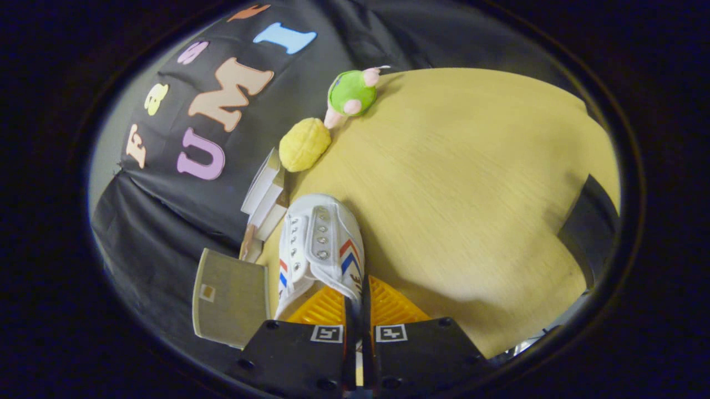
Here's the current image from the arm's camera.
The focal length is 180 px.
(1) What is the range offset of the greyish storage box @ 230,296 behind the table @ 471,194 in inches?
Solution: 5.0 inches
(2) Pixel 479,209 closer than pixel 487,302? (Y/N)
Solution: N
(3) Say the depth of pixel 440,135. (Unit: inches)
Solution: 7.6 inches
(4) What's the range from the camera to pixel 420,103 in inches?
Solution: 10.0 inches
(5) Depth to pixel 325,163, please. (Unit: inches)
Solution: 17.0 inches
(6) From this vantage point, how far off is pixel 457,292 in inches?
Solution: 4.2 inches
